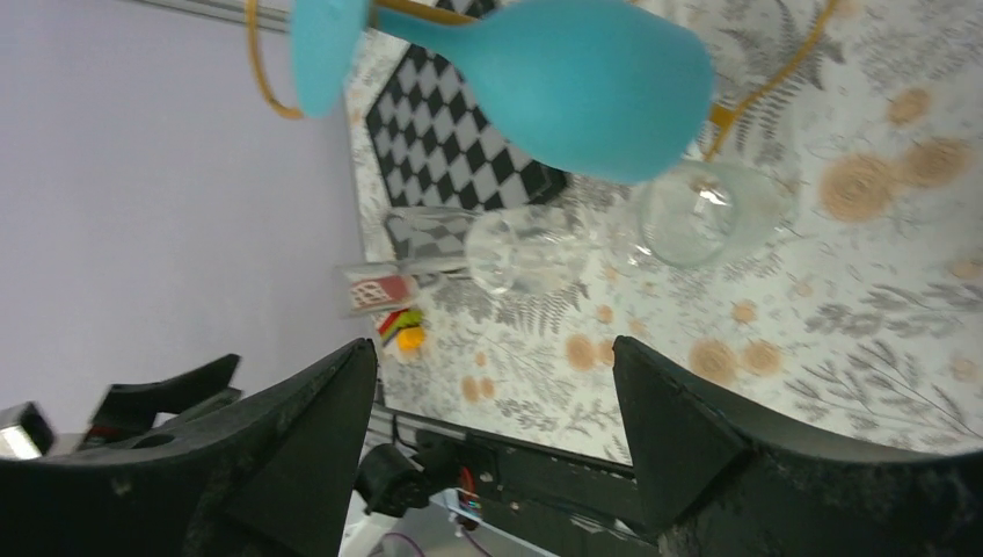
The floral cloth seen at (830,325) is on the left or the right of the end effector? Return JSON.
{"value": "right"}
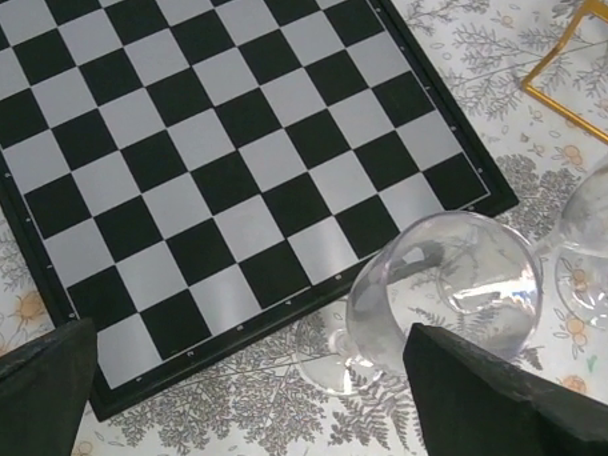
The black-and-white chessboard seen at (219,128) is on the left or the right of the end effector? Return JSON.
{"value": "left"}
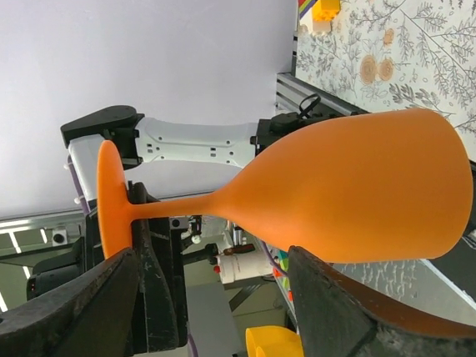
The floral cloth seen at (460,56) is on the left or the right of the end effector? Return JSON.
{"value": "right"}
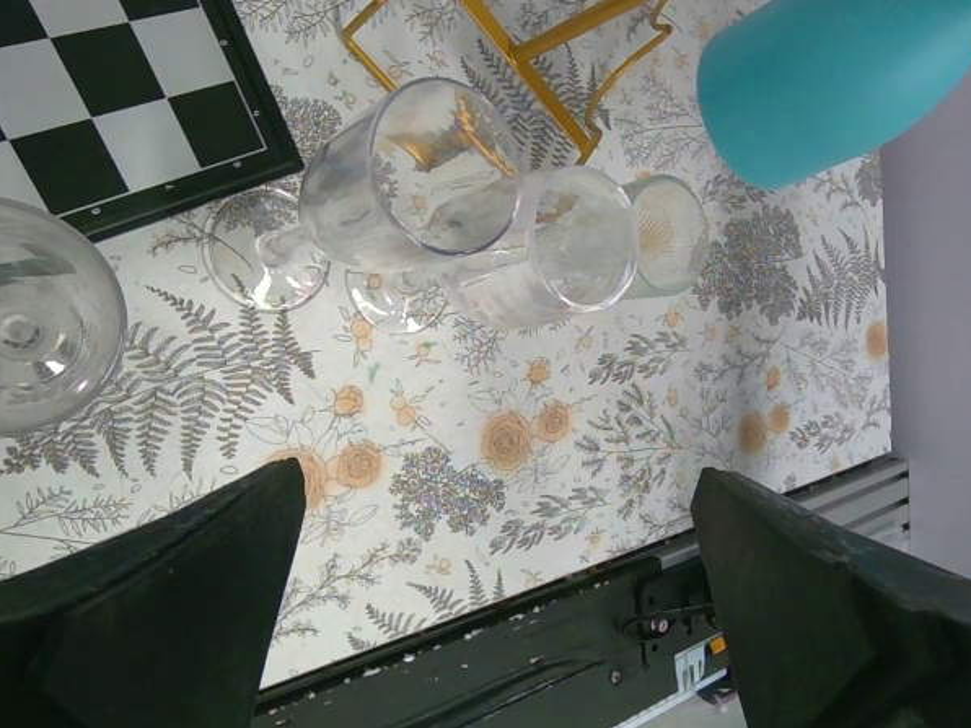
The black-and-white chessboard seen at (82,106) is on the left or the right of the end effector? Return JSON.
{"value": "left"}
